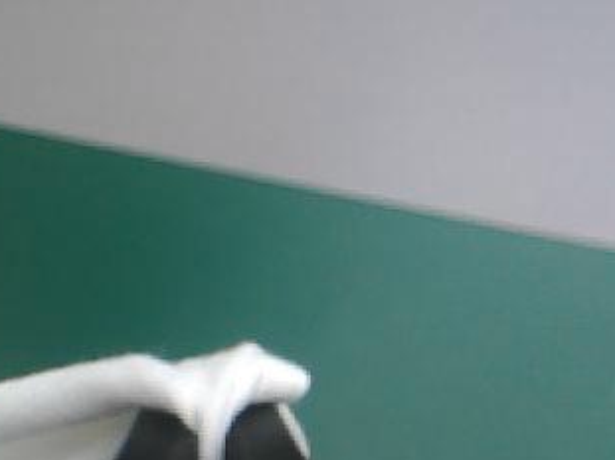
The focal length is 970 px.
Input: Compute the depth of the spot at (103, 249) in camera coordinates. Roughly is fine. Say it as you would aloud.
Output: seventy-two centimetres
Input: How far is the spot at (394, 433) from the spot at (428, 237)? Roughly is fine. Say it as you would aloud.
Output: seventeen centimetres
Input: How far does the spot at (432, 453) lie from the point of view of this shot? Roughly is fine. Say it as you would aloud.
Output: sixty-two centimetres
